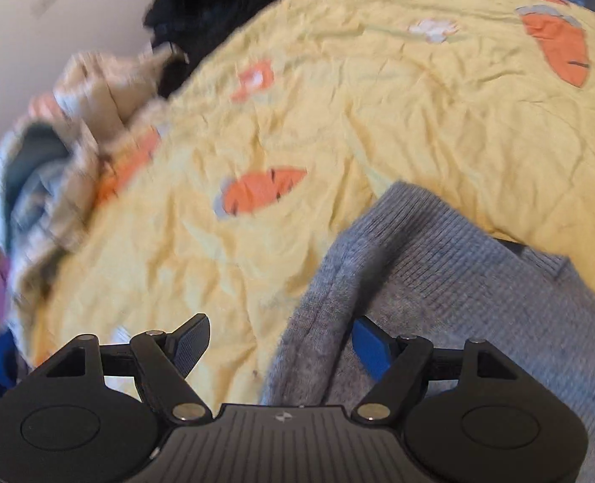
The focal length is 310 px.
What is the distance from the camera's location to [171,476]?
0.04 m

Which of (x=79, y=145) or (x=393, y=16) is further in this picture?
(x=79, y=145)

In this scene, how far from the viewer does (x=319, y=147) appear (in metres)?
0.29

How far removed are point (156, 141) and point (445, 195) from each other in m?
0.44

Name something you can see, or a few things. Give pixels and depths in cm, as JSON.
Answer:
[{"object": "sweater", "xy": [320, 302], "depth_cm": 16.1}, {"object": "quilt", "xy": [329, 133], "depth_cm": 29.7}]

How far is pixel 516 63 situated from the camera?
0.23 meters

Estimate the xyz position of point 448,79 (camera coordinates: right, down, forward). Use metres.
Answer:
(0.157, -0.166, 0.266)

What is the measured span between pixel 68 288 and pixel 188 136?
31.1 centimetres

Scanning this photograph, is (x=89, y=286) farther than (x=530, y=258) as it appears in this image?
Yes

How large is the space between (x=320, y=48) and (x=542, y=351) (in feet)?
1.36

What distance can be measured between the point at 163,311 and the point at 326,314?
0.660 ft

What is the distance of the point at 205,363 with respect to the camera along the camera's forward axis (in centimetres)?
25.2

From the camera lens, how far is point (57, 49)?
1.16 meters

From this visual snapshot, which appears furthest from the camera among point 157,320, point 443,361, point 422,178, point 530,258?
point 157,320

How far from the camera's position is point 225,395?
0.765 ft

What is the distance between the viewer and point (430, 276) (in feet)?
0.61

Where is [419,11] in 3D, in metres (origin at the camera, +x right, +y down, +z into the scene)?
(0.178, -0.326, 0.332)

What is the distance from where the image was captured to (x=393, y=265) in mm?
195
